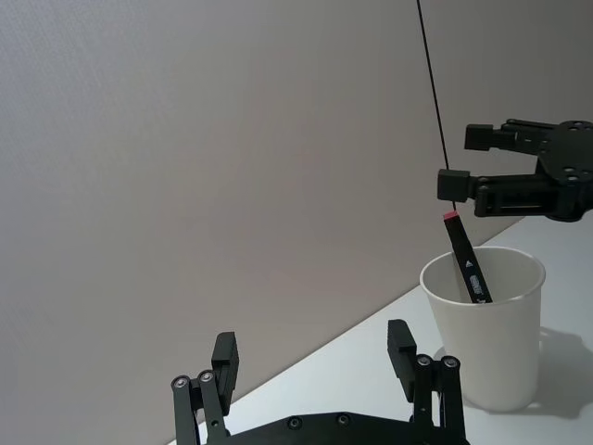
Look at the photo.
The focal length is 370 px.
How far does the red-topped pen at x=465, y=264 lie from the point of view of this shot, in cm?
About 30.5 centimeters.
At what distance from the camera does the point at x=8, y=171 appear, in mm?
272 millimeters or so.
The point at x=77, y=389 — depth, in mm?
About 310 millimeters from the camera.
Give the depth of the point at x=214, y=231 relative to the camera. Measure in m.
I'd say 0.353 meters.
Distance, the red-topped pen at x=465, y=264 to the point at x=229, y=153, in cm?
Close to 23.5 centimeters.
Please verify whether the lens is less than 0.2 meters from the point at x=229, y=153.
Nope.
